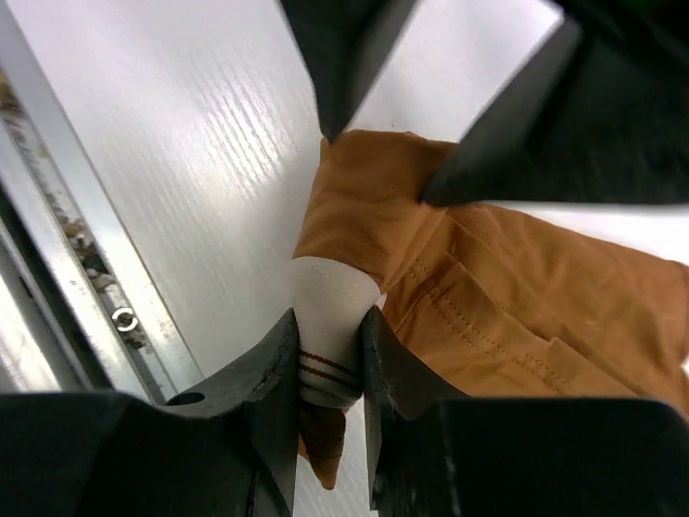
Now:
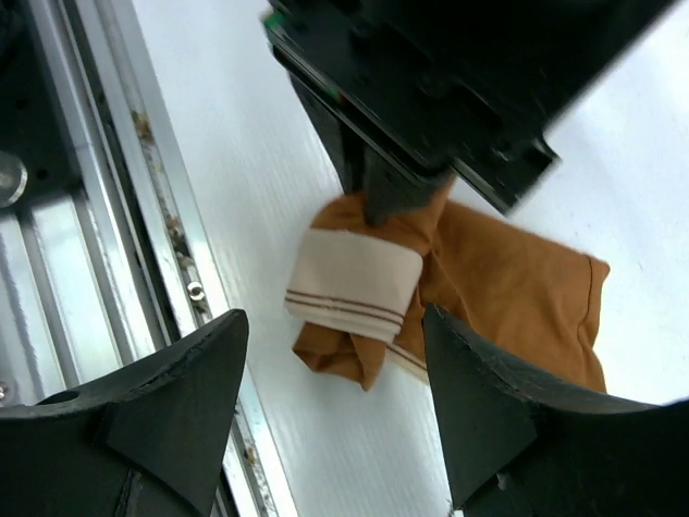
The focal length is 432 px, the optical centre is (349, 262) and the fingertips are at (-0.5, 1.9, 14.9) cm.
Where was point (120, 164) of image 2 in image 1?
out of view
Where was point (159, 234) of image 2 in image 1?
[55, 246]
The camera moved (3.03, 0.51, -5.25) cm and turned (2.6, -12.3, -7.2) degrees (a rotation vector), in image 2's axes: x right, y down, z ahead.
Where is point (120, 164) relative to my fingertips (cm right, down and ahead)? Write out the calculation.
Match in image 1: out of view, so can't triangulate
Estimated depth ~ 23.4 cm
Right of the camera ~ -12.6 cm
Down from the camera ~ -5.3 cm
Offset = (right, down, depth) - fingertips = (-12.6, -5.3, 23.4) - (-0.5, 1.9, 14.9) = (-12.1, -7.2, 8.5) cm
Is that point where the fingertips would close? no
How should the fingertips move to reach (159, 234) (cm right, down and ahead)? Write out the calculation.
Match in image 1: (55, 246)
Lens distortion: small
Without the rotation = (55, 246) rotated by (-2.6, 12.3, 7.2) degrees = (178, 239)
Shift in x = 178 - 159 = 19 px
Pixels from centre = 178 - 349 = -171 px
Depth = (focal length * move right - pixels from centre * move ahead) / shift = (432 * 3.03 - (-171) * (-5.25)) / 19 = (1308.96 - 897.75) / 19 = 411.21 / 19 = 21.6 cm
Right of the camera = (x - centre x) * depth / focal length = (159 - 349) * 21.6 / 432 = -9.5 cm
Down from the camera = (y - centre y) * depth / focal length = (234 - 262) * 21.6 / 432 = -1.4 cm
Offset = (right, down, depth) - fingertips = (-9.5, -1.4, 21.6) - (-0.5, 1.9, 14.9) = (-9.0, -3.3, 6.7) cm
Is that point where the fingertips would close? no
